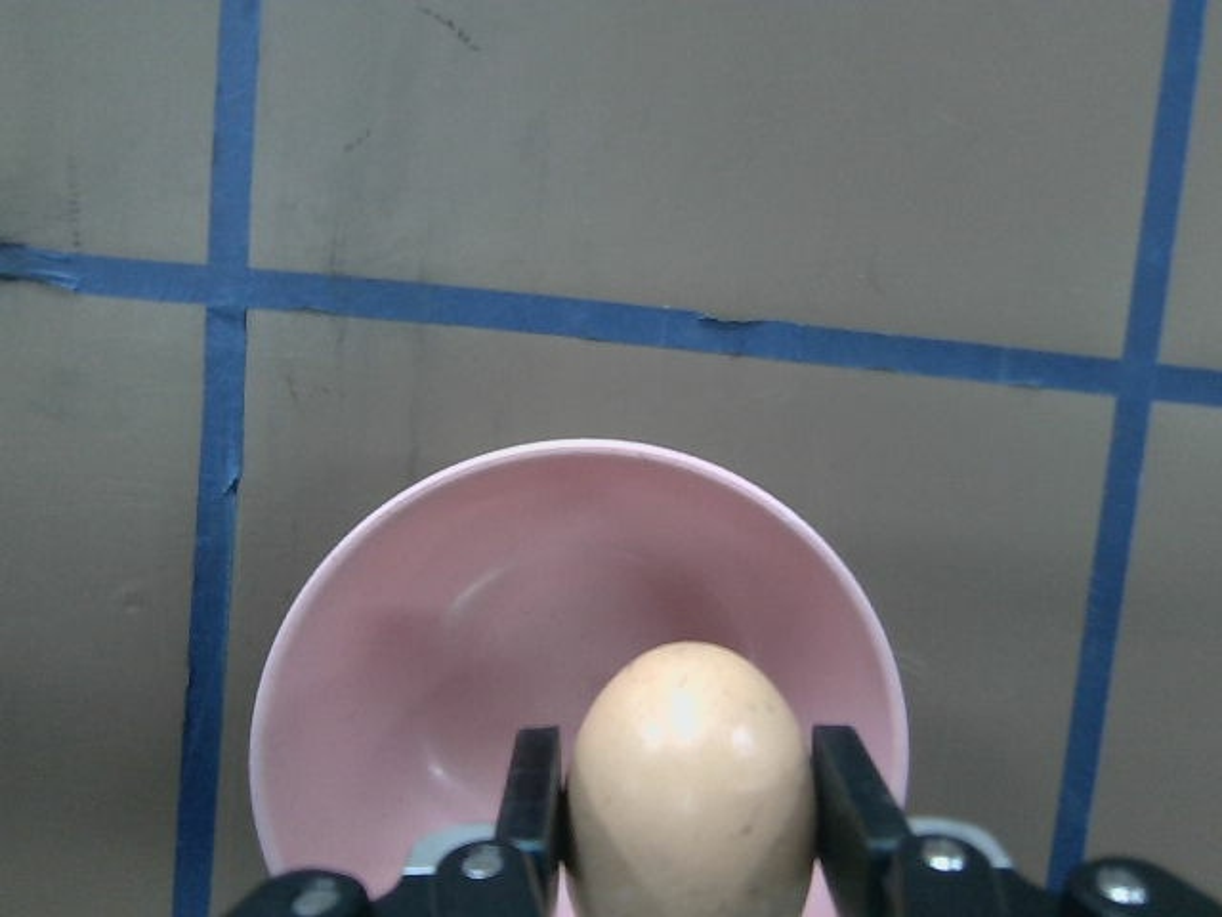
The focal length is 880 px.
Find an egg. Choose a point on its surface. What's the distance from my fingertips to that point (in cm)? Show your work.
Where the fingertips would meet: at (684, 778), depth ≈ 16.0 cm
Egg: at (690, 793), depth ≈ 13.2 cm
Forward = object depth - fingertip depth = 13.2 - 16.0 = -2.8 cm
Right of the fingertips ≈ -0.1 cm
Down from the fingertips ≈ -0.8 cm
Total distance = sqrt(forward^2 + right^2 + down^2) = sqrt((-2.8)^2 + (-0.1)^2 + (-0.8)^2) = 2.9 cm
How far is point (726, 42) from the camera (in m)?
0.23
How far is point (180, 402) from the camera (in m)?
0.23
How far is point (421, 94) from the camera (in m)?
0.22
